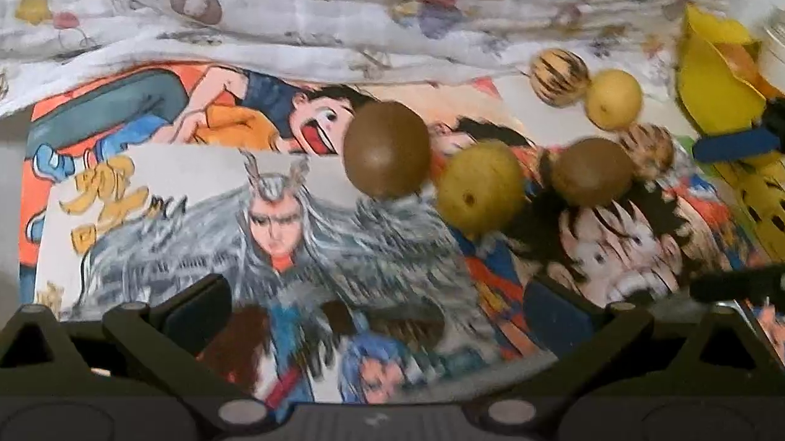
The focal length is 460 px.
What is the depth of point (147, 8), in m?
0.279
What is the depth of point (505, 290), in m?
0.260
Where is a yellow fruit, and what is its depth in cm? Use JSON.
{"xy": [481, 186], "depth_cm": 24.9}
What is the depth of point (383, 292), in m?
0.242
